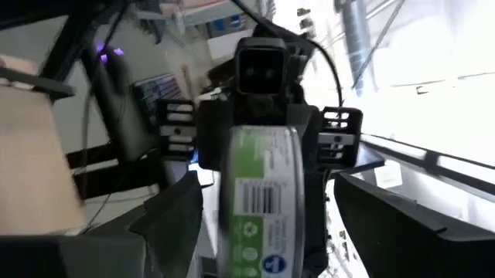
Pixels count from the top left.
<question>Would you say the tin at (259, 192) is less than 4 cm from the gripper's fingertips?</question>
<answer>yes</answer>
